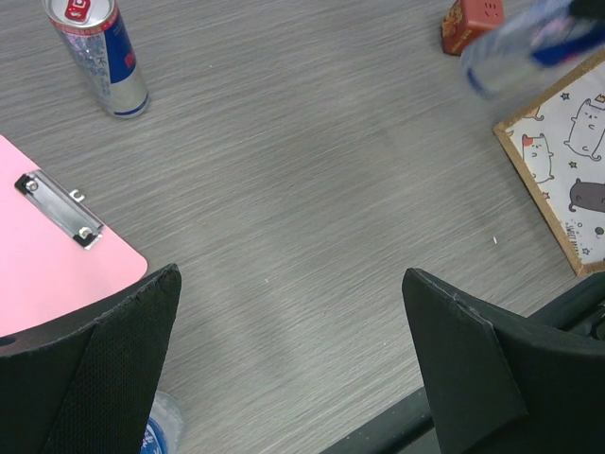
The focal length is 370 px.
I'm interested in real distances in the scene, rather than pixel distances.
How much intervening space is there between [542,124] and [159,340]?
0.492 meters

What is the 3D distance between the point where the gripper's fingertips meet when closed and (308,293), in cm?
25.2

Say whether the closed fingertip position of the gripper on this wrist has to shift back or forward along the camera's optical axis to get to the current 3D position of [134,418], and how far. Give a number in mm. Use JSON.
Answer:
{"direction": "back", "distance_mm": 41}

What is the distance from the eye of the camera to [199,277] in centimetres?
37.9

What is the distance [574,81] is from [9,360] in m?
0.502

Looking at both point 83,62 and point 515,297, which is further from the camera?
point 515,297

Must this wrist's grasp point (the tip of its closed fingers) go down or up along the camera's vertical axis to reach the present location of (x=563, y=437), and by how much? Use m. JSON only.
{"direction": "down", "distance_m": 0.019}

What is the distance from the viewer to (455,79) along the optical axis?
19.98 inches

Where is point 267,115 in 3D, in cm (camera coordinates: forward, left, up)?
(44.1, 4.2, 13.5)

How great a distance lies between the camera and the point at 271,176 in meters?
0.422

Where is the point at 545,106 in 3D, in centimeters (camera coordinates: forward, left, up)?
(42.8, -28.3, 14.3)

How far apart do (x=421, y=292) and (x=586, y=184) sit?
0.426 metres

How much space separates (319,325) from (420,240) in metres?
0.156

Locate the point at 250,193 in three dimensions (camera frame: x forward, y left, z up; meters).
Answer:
(0.412, 0.059, 0.039)

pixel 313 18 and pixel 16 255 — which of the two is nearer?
pixel 16 255

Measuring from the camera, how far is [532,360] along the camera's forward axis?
71 mm

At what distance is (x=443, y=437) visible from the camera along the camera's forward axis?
0.113m

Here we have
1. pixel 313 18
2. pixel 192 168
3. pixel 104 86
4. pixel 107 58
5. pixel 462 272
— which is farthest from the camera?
pixel 313 18

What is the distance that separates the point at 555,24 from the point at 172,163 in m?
0.361

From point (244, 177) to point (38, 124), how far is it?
22.4 centimetres

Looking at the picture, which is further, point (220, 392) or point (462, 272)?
point (462, 272)

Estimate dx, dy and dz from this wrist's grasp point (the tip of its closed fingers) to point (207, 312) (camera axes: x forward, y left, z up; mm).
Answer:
(223, 93, -66)

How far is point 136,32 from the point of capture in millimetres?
438

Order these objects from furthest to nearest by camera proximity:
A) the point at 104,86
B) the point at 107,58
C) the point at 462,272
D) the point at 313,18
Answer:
the point at 313,18 > the point at 462,272 > the point at 104,86 > the point at 107,58

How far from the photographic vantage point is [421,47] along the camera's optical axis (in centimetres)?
51.1

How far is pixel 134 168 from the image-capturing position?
39.6 centimetres

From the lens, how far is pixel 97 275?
361 millimetres
